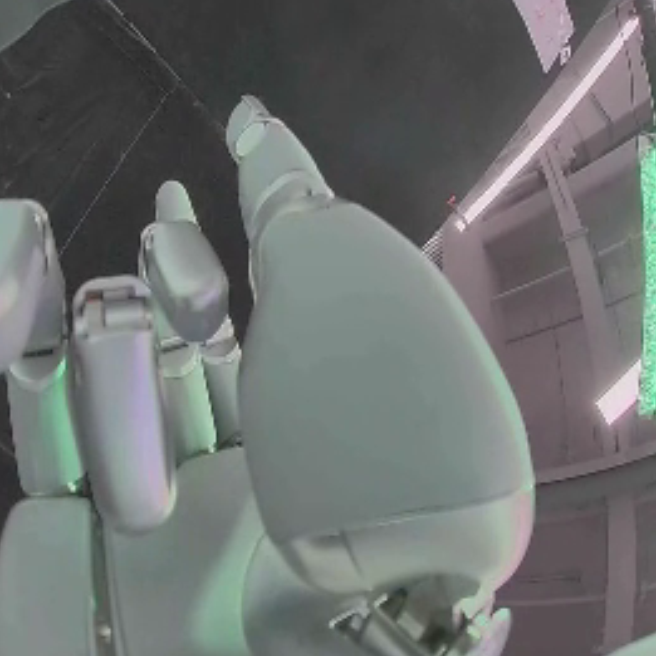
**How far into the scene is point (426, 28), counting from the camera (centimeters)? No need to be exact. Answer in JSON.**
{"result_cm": 82}

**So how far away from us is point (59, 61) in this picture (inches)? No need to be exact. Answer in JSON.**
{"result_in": 20}

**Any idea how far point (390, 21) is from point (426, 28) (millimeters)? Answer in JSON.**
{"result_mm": 117}

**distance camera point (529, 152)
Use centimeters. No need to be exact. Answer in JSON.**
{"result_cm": 211}

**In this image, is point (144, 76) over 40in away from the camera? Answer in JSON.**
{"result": false}

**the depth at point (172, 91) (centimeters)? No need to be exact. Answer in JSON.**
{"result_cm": 76}

